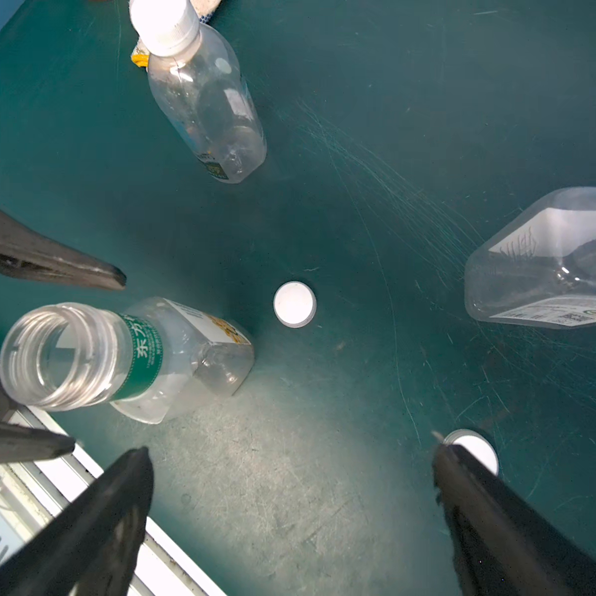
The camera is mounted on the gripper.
(1) Bucketing x into two bins where bin 0 is the right half, which does the uncapped green-labelled bottle at (141, 356) fall in, column 1 or column 0?
(a) column 1
(b) column 0
Solution: a
(2) To centre the uncapped green-labelled bottle at (141, 356) in the photo, should the camera be panned right or left?
(a) left
(b) right
Solution: a
(3) If the camera fired its flash, would the loose cap at (295, 304) catch less of that light than the uncapped green-labelled bottle at (141, 356)?
(a) no
(b) yes
Solution: b
(4) Would the lens need a longer focus distance for the uncapped green-labelled bottle at (141, 356) than for the loose cap at (295, 304)?
(a) no
(b) yes
Solution: a
